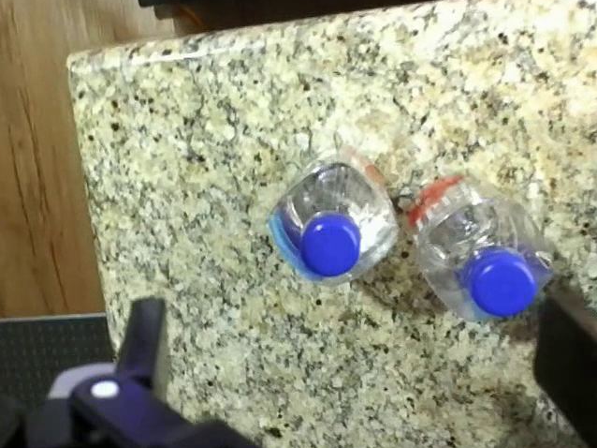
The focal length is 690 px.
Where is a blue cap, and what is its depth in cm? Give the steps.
Location: (330, 242)
Opposite edges: (329, 213), (329, 276)
Size in pixels = 276 - 213 = 63 px
True size ≈ 3.1 cm
Depth = focal length * true size / size in pixels = 690 * 3.1 / 63 = 34.0 cm
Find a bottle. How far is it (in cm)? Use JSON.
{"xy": [484, 251], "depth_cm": 34.5}
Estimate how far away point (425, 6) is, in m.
0.467
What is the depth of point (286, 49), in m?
0.489
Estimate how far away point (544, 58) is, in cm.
46.1
